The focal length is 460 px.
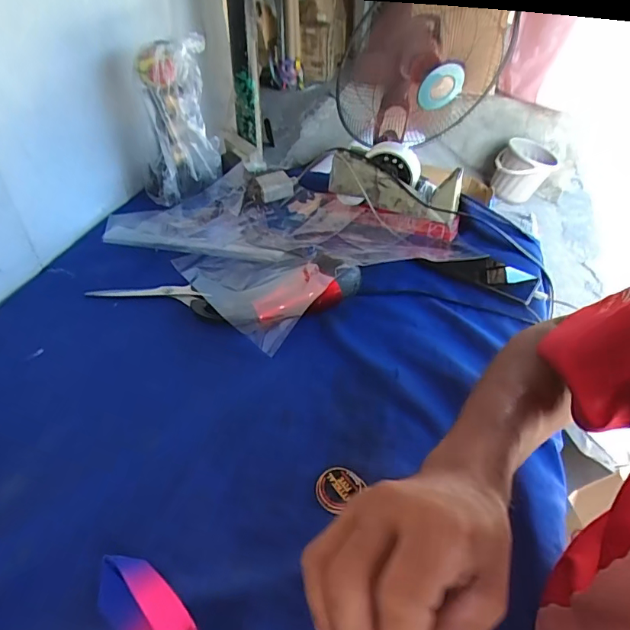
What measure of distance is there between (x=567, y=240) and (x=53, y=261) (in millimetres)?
2310

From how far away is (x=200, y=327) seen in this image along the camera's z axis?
562mm

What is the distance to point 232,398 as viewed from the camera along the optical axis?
0.507 metres

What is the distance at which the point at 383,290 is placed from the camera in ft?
2.070

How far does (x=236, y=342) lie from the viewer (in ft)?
1.814

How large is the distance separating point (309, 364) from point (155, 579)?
260mm

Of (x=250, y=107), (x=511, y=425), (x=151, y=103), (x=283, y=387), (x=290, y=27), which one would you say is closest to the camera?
(x=511, y=425)

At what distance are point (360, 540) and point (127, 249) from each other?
56.7 cm

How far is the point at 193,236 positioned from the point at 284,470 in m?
0.382

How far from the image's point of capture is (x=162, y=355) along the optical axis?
53.3 centimetres

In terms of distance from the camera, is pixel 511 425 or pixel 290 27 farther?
pixel 290 27

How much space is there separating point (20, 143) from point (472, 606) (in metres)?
0.657

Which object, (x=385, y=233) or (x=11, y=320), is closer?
(x=11, y=320)

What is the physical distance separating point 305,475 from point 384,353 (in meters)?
0.182

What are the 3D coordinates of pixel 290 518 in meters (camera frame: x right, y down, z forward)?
(-0.022, 0.183, 0.413)

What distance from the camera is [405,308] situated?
24.25 inches

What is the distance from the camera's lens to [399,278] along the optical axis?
0.630 m

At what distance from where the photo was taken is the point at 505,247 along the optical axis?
2.243 feet

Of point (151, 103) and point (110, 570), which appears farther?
point (151, 103)

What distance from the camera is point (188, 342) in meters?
0.547

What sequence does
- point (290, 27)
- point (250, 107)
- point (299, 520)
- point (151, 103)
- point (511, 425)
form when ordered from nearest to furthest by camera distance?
point (511, 425), point (299, 520), point (151, 103), point (250, 107), point (290, 27)

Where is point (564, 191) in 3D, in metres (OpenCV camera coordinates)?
(1.309, -0.650, 2.405)

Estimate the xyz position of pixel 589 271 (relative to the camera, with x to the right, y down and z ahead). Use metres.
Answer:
(1.325, -0.208, 2.217)
